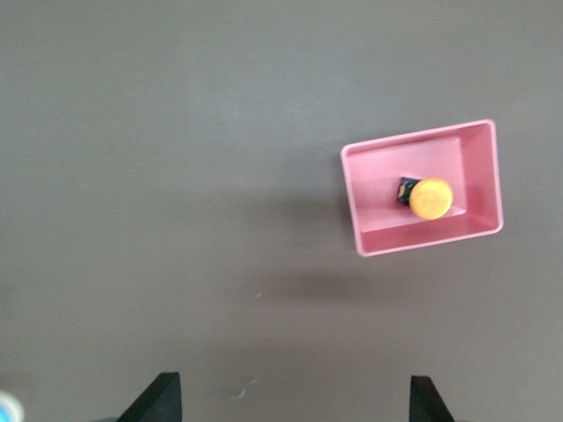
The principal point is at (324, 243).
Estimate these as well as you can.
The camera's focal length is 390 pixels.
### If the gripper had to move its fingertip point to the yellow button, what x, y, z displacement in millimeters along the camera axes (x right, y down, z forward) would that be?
(109, -103, 199)

